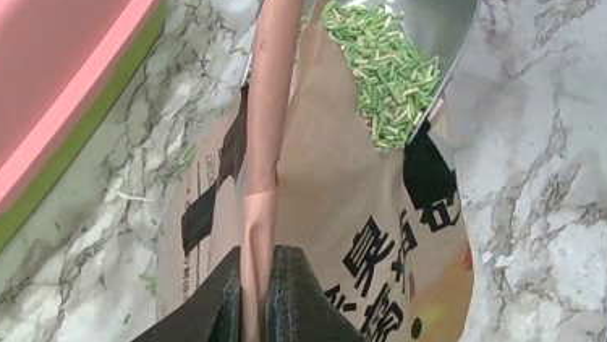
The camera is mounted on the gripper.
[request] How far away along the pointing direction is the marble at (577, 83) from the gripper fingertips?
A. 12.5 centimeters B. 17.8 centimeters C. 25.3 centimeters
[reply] C
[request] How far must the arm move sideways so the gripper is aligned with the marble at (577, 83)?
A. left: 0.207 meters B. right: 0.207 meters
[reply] B
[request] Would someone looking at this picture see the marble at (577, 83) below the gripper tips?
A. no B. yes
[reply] A
